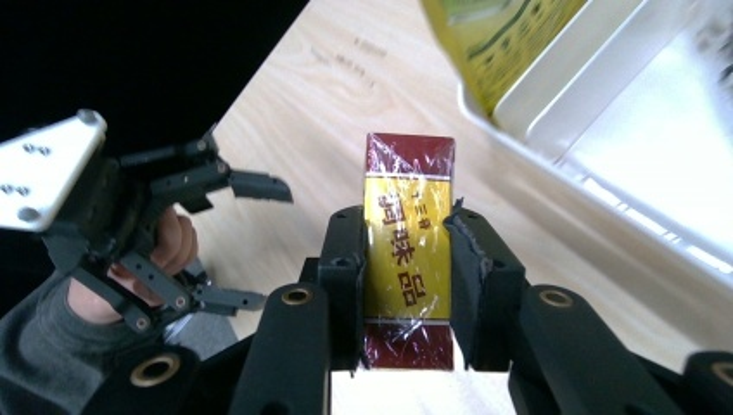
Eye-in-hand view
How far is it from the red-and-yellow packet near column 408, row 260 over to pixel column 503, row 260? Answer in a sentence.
The distance of the red-and-yellow packet near column 408, row 260 from pixel column 503, row 260 is about 29 mm.

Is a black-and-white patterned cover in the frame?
No

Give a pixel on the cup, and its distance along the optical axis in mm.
I don't see the cup anywhere in the frame.

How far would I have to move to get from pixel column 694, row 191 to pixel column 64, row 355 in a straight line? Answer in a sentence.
Going straight from pixel column 694, row 191 to pixel column 64, row 355 covers 444 mm.

